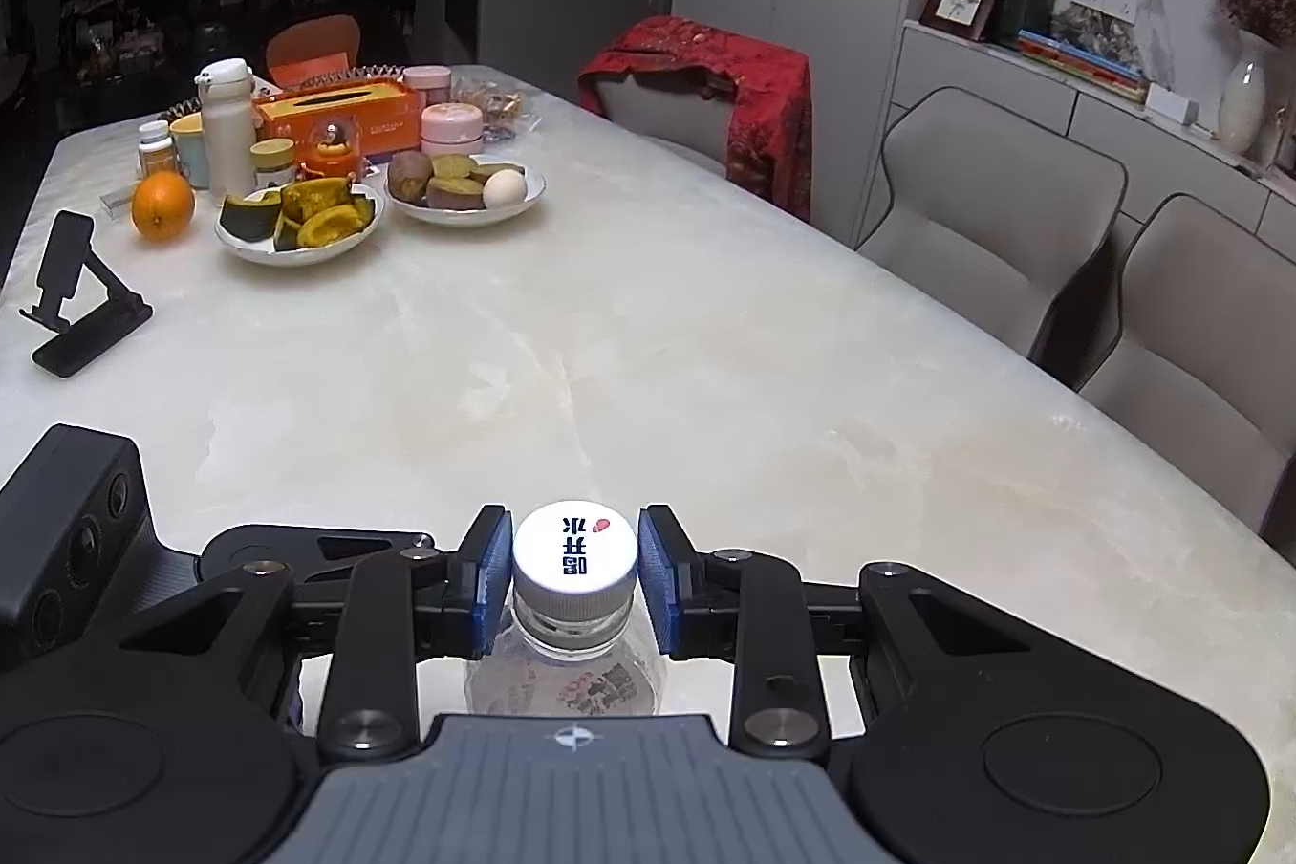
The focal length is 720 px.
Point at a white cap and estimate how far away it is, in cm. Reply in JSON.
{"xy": [576, 551], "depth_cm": 12.8}
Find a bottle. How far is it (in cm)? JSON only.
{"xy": [576, 651], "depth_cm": 13.3}
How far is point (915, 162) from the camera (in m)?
1.13
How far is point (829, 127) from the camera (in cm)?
153.2
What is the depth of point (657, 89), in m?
1.36
